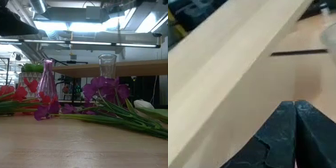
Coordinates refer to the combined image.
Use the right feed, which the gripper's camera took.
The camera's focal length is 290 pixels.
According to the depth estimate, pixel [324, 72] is 49.2 centimetres from the camera.
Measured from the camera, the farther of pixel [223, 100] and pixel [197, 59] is pixel [197, 59].
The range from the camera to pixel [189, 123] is 26.3 centimetres.
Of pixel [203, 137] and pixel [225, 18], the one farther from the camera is pixel [225, 18].
